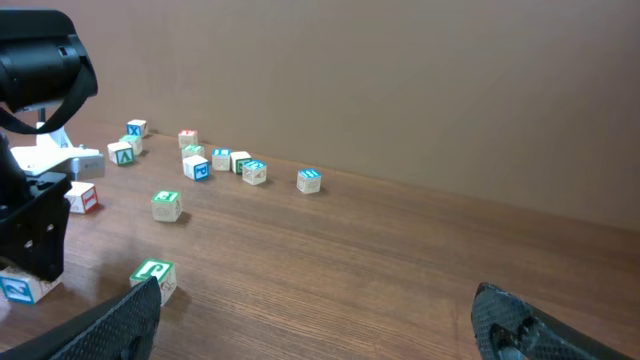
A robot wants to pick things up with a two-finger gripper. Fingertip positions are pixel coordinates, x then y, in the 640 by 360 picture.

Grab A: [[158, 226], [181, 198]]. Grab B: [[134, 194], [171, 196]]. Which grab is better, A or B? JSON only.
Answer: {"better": "A", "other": "misses"}

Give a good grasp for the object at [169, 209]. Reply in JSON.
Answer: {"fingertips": [[147, 210], [187, 212]]}

